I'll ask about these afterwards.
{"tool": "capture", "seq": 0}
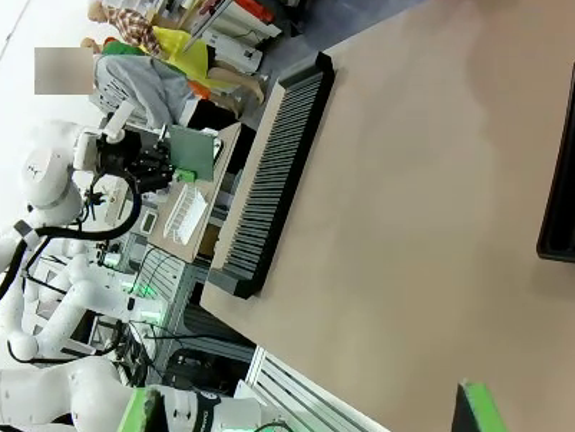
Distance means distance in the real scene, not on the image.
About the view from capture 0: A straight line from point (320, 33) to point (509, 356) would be 152 inches long.
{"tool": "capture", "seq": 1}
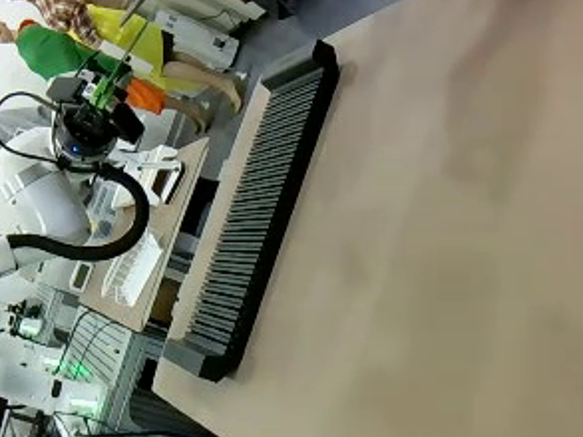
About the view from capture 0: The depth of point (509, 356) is 16 inches.
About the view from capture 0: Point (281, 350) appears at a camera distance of 31 inches.
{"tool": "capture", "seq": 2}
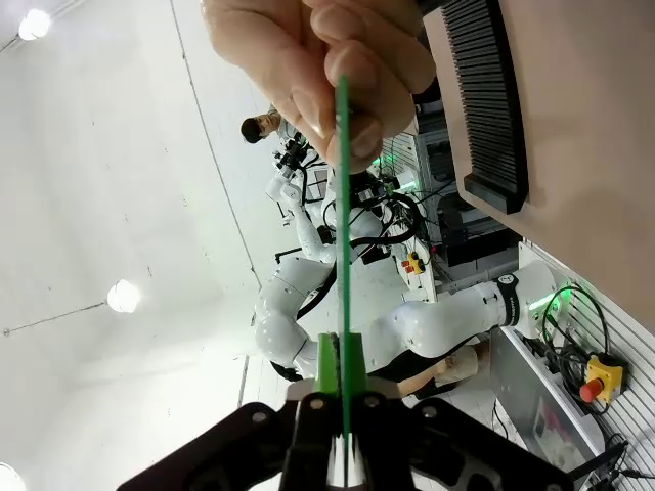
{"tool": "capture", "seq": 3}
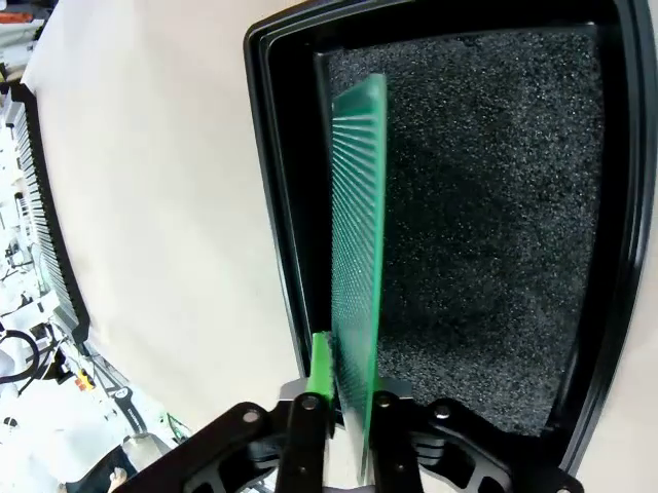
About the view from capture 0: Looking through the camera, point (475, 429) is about 5 inches away.
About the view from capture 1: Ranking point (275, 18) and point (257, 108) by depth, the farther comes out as point (275, 18).
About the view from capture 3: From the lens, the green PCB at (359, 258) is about 4 inches away.
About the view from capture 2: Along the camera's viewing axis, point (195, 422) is 131 inches out.
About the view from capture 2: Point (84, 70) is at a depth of 147 inches.
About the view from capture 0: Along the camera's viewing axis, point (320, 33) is 155 inches out.
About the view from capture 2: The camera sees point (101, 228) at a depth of 185 inches.
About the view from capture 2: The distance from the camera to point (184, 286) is 209 inches.
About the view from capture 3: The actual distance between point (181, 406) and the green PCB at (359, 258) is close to 17 inches.
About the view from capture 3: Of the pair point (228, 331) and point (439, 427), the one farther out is point (228, 331).
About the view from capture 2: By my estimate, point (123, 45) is 147 inches from the camera.
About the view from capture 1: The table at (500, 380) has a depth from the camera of 20 inches.
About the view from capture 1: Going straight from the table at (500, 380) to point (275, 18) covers 173 inches.
